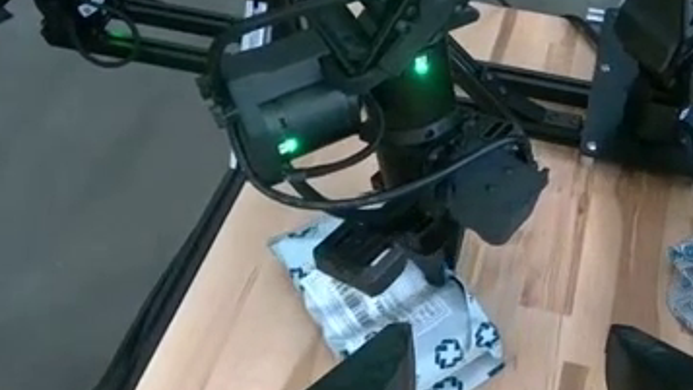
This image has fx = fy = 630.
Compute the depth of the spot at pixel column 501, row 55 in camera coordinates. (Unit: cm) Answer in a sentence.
The spot at pixel column 501, row 55 has a depth from the camera of 68.8 cm.
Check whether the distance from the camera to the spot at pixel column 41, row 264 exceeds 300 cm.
no
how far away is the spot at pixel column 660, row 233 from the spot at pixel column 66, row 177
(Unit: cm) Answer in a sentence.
The actual distance between the spot at pixel column 66, row 177 and the spot at pixel column 660, row 233 is close to 169.8 cm.
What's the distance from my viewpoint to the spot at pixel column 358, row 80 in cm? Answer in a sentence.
Looking through the camera, the spot at pixel column 358, row 80 is about 33.2 cm away.
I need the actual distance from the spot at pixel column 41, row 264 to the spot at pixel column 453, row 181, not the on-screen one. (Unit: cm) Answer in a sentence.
As the crow flies, the spot at pixel column 41, row 264 to the spot at pixel column 453, row 181 is 155.8 cm.
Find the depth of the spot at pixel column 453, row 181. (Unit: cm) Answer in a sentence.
The camera sees the spot at pixel column 453, row 181 at a depth of 39.2 cm.
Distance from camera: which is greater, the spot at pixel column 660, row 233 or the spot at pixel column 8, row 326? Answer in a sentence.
Looking at the spot at pixel column 660, row 233 and the spot at pixel column 8, row 326, the one further back is the spot at pixel column 8, row 326.
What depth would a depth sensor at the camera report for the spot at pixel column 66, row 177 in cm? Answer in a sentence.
As far as I can tell, the spot at pixel column 66, row 177 is 187.5 cm from the camera.
